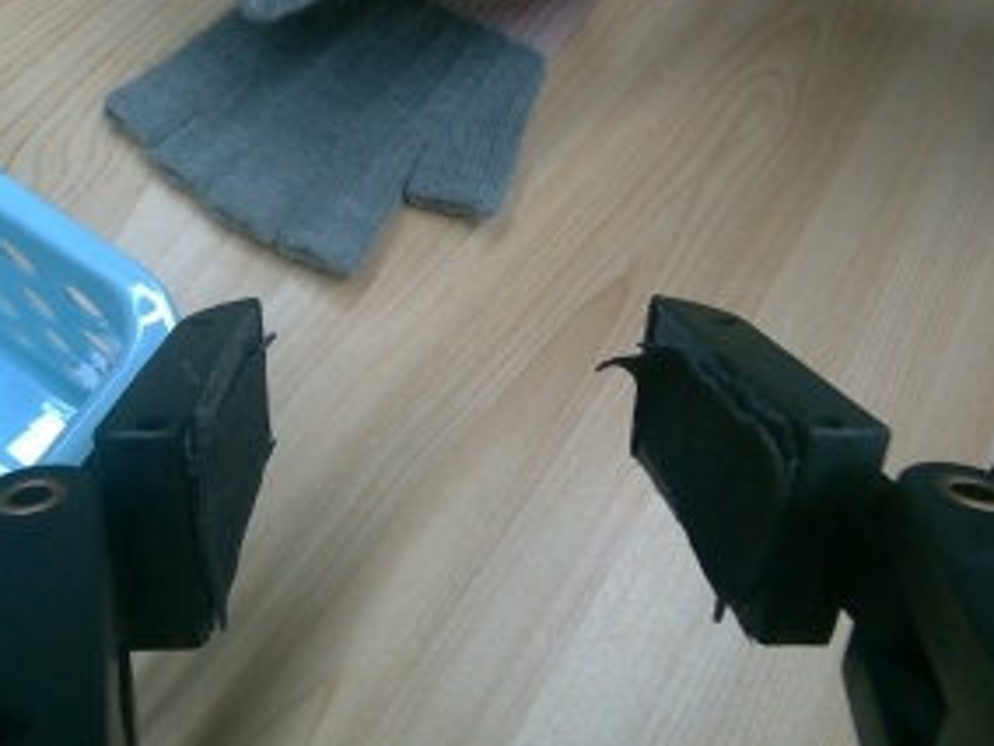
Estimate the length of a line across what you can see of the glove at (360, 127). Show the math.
Real size ≈ 11.0 cm
Opposite edges: (186, 43), (501, 196)
Size in pixels = √((501 − 186)² + (196 − 43)²) = 350 px
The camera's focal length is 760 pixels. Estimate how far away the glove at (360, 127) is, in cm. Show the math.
Distance from the camera = focal length × real size ÷ size in pixels = 760 × 11.0 ÷ 350 = 23.9 cm
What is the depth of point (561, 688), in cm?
18.3
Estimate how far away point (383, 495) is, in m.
0.196
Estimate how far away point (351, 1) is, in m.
0.253
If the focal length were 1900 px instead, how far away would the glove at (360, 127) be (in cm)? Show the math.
Distance from the camera = focal length × real size ÷ size in pixels = 1900 × 11.0 ÷ 350 = 59.7 cm
